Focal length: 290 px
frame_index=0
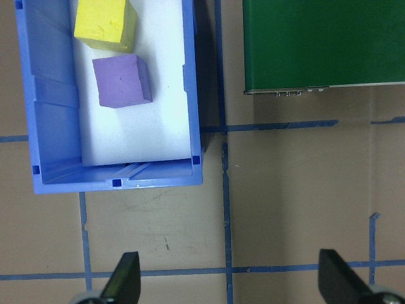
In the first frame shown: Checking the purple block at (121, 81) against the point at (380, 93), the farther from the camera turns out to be the point at (380, 93).
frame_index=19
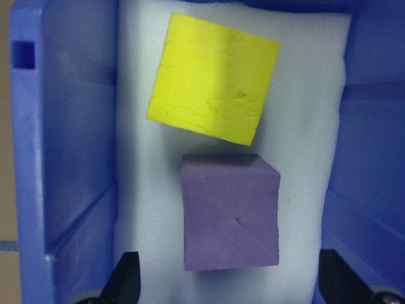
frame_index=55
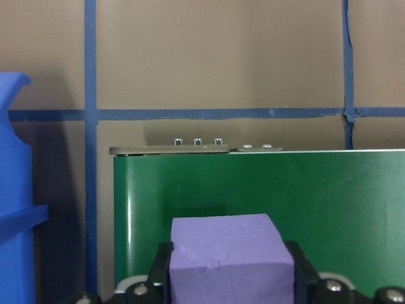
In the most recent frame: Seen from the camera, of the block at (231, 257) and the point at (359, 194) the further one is the point at (359, 194).
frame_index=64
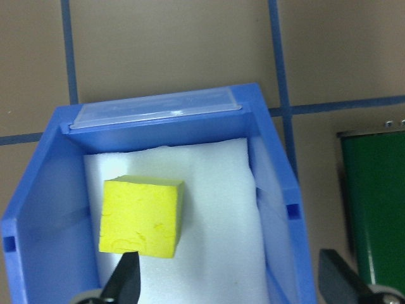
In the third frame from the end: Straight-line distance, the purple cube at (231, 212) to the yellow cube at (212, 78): 7.8cm.
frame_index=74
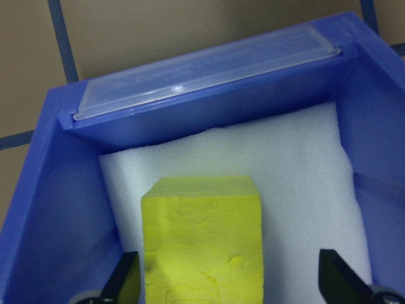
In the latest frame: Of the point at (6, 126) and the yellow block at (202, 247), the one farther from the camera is the point at (6, 126).
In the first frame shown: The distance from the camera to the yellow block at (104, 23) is 37.4cm.
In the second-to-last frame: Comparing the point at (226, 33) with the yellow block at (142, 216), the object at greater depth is the point at (226, 33).
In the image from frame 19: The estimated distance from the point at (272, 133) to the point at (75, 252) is 15.7cm.
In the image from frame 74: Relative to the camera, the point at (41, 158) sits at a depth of 15.4cm.
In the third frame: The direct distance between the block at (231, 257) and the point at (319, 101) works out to 19.7cm.
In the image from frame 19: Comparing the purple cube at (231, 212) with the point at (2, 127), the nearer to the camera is the purple cube at (231, 212).
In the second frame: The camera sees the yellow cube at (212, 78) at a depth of 16.0cm.
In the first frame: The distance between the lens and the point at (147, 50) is 43.5cm.
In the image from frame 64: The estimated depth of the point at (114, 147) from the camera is 29.8cm.
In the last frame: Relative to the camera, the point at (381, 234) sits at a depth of 18.4cm.
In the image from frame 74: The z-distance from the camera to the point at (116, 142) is 20.1cm.
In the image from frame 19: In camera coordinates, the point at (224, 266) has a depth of 17.8cm.
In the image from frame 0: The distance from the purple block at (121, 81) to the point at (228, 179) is 22.6cm.
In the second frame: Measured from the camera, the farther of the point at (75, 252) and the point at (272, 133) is the point at (272, 133).
